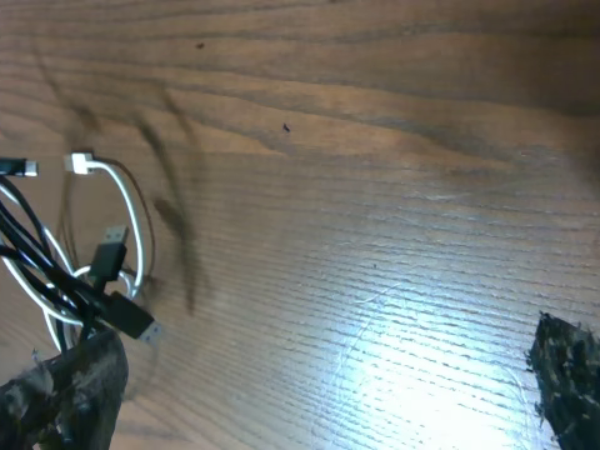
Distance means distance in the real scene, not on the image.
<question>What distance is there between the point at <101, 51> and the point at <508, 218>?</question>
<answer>I'd say 261 mm.</answer>
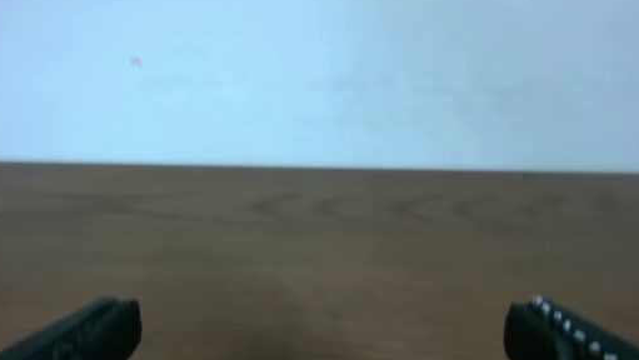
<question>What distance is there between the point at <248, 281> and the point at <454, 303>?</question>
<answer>I'd say 235 mm.</answer>
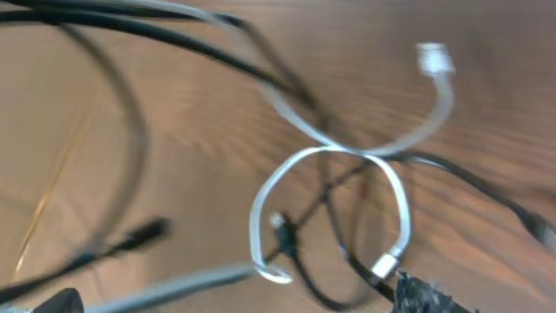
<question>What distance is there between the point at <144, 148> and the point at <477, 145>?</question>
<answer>I'd say 471 mm.</answer>
